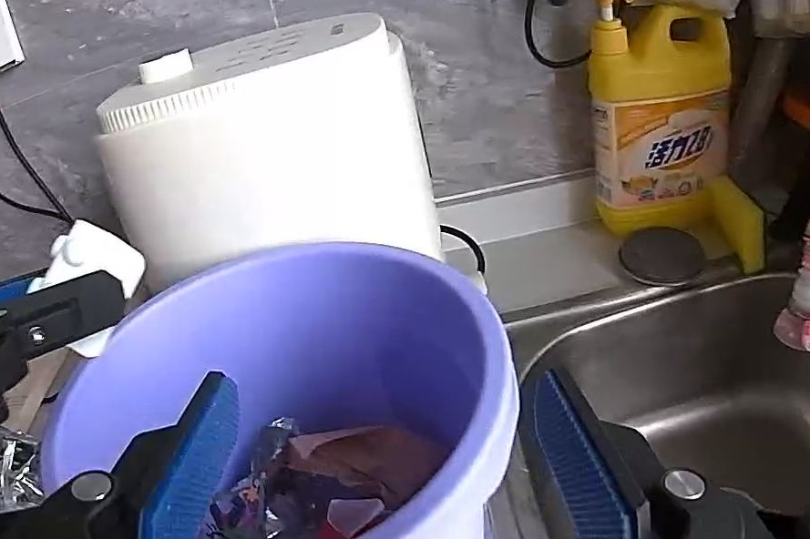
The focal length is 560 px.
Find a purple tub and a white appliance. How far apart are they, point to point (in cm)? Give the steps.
Purple tub: at (331, 335), depth ≈ 30.0 cm
White appliance: at (271, 137), depth ≈ 28.0 cm
Offset in the image plane ≈ 10.9 cm
Depth offset = 30.0 − 28.0 = 2.0 cm
Straight-line distance = √(offset in the image plane² + depth offset²) = √(10.9² + 2.0²) = 11.1 cm
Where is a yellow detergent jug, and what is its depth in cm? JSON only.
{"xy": [655, 80], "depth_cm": 43.1}
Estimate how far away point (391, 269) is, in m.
0.267
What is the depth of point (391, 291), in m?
0.272
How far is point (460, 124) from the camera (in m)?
0.525
